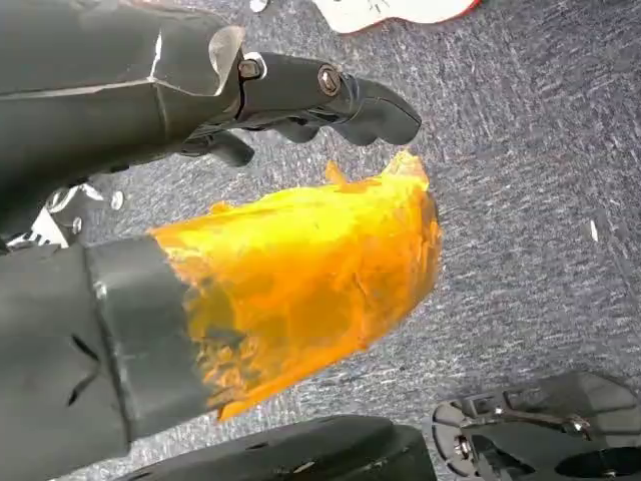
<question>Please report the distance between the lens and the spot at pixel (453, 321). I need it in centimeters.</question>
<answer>53 cm.</answer>
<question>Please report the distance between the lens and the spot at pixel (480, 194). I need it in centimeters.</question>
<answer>53 cm.</answer>
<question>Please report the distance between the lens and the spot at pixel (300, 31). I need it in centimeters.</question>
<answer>71 cm.</answer>
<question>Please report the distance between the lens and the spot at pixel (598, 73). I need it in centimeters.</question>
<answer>48 cm.</answer>
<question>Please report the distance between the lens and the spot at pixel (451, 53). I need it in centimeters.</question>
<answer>57 cm.</answer>
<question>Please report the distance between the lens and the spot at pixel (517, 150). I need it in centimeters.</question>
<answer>52 cm.</answer>
